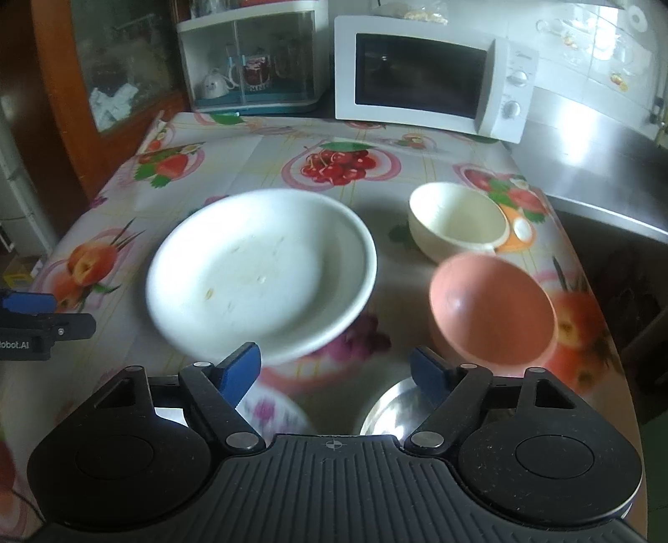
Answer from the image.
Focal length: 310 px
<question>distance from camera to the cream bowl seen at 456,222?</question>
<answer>About 0.347 m.</answer>
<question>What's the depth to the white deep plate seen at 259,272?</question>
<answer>Somewhere near 0.322 m.</answer>
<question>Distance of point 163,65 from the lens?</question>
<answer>About 0.623 m from the camera.</answer>
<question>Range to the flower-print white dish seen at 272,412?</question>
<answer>That's 0.210 m.</answer>
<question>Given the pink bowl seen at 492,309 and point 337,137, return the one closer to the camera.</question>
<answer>The pink bowl seen at 492,309 is in front.</answer>
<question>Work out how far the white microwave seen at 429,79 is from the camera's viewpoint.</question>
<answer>Estimated at 0.521 m.</answer>
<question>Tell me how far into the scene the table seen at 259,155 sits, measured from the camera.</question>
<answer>I'd estimate 0.493 m.</answer>
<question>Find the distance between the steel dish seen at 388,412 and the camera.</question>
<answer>Roughly 0.188 m from the viewpoint.</answer>
